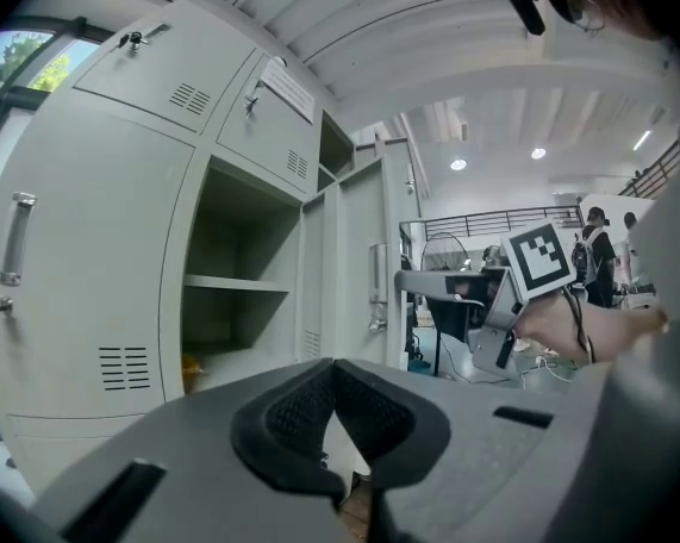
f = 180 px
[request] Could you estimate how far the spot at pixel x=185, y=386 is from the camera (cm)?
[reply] 23.0 centimetres
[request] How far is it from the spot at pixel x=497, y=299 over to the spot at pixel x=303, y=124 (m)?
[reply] 0.625 metres
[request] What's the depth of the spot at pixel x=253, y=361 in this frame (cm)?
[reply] 43.4 centimetres
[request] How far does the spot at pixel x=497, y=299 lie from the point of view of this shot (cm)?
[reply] 13.8 centimetres
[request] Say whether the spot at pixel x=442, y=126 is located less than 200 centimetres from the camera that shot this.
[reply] no
